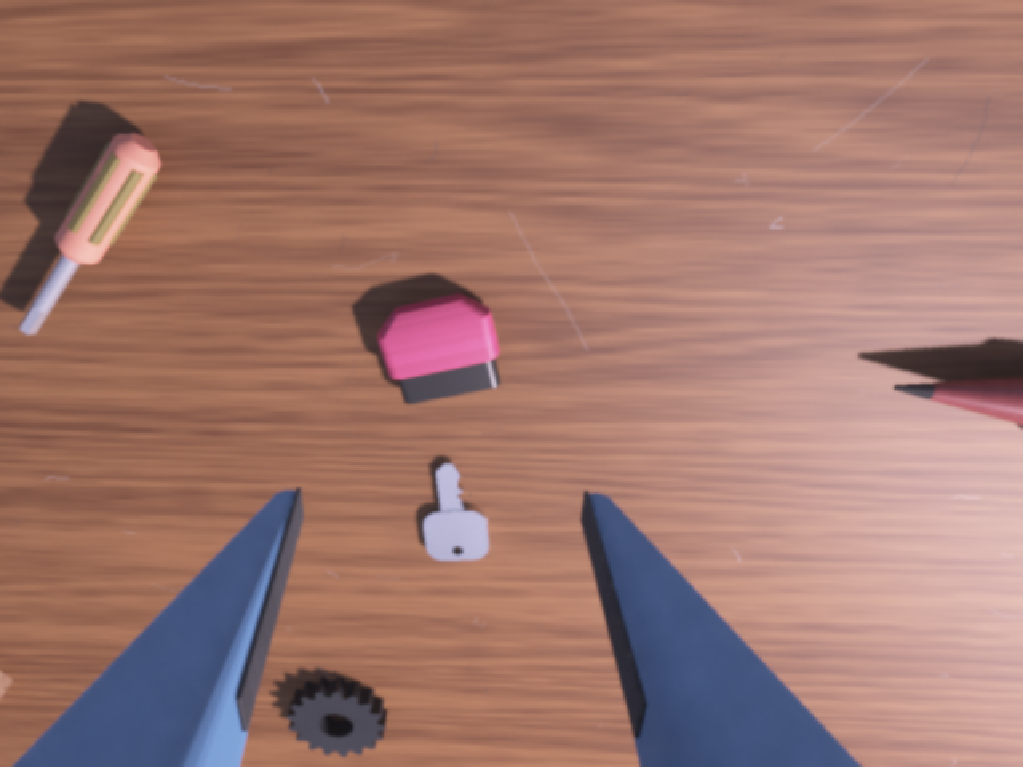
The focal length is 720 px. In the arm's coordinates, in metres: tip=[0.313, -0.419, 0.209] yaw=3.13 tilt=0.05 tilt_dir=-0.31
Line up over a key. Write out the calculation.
Key: at (454, 521)
Spot straight below the gripper: (461, 258)
Error right in the image ≈ -0.001 m
Error up in the image ≈ -0.093 m
Image right, in the arm's axes = (cos(yaw), sin(yaw)) = (cos(3.13), sin(3.13)) = (-1.000, 0.012)
Image up, in the arm's axes = (-sin(yaw), cos(yaw)) = (-0.012, -1.000)
Move = error right × image right + error up × image up = -0.001 × (-1.000, 0.012) + (-0.093) × (-0.012, -1.000) = (0.002, 0.093) m
Goal = tip + move = (0.313, -0.419) + (0.002, 0.093) = (0.315, -0.326) m
Length of the move = √(0.002² + 0.093²) = 0.093 m
Lined up before the move (within 0.02 m)? 0.093 ≥ 0.02, so no
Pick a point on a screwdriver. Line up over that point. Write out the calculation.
Screwdriver: at (96, 214)
Spot straight below the gripper: (461, 258)
Error right in the image ≈ -0.097 m
Error up in the image ≈ 0.014 m
Image right, in the arm's axes = (cos(yaw), sin(yaw)) = (cos(3.13), sin(3.13)) = (-1.000, 0.012)
Image up, in the arm's axes = (-sin(yaw), cos(yaw)) = (-0.012, -1.000)
Move = error right × image right + error up × image up = -0.097 × (-1.000, 0.012) + 0.014 × (-0.012, -1.000) = (0.097, -0.015) m
Goal = tip + move = (0.313, -0.419) + (0.097, -0.015) = (0.410, -0.434) m
Length of the move = √(0.097² + (-0.015)²) = 0.098 m
Lined up before the move (within 0.02 m)? 0.098 ≥ 0.02, so no
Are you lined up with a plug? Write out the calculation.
Plug: at (440, 349)
Spot straight below the gripper: (461, 258)
Error right in the image ≈ -0.006 m
Error up in the image ≈ -0.024 m
Image right, in the arm's axes = (cos(yaw), sin(yaw)) = (cos(3.13), sin(3.13)) = (-1.000, 0.012)
Image up, in the arm's axes = (-sin(yaw), cos(yaw)) = (-0.012, -1.000)
Move = error right × image right + error up × image up = -0.006 × (-1.000, 0.012) + (-0.024) × (-0.012, -1.000) = (0.006, 0.024) m
Goal = tip + move = (0.313, -0.419) + (0.006, 0.024) = (0.319, -0.395) m
Length of the move = √(0.006² + 0.024²) = 0.025 m
Lined up (within 0.02 m)? 0.025 ≥ 0.02, so no
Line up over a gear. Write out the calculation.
Gear: at (342, 703)
Spot straight below the gripper: (461, 258)
Error right in the image ≈ -0.043 m
Error up in the image ≈ -0.185 m
Image right, in the arm's axes = (cos(yaw), sin(yaw)) = (cos(3.13), sin(3.13)) = (-1.000, 0.012)
Image up, in the arm's axes = (-sin(yaw), cos(yaw)) = (-0.012, -1.000)
Move = error right × image right + error up × image up = -0.043 × (-1.000, 0.012) + (-0.185) × (-0.012, -1.000) = (0.045, 0.184) m
Goal = tip + move = (0.313, -0.419) + (0.045, 0.184) = (0.358, -0.235) m
Length of the move = √(0.045² + 0.184²) = 0.189 m
Lined up before the move (within 0.02 m)? 0.189 ≥ 0.02, so no
